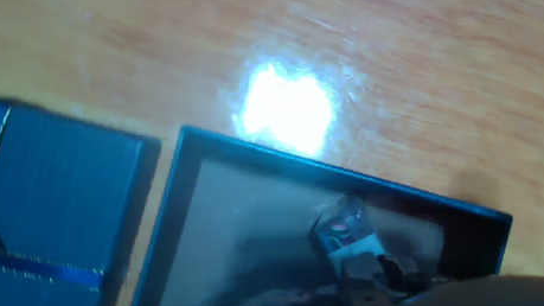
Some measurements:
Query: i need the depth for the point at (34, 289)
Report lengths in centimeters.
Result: 26.7
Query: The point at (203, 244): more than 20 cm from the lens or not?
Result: Yes.
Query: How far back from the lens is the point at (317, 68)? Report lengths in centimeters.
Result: 30.2
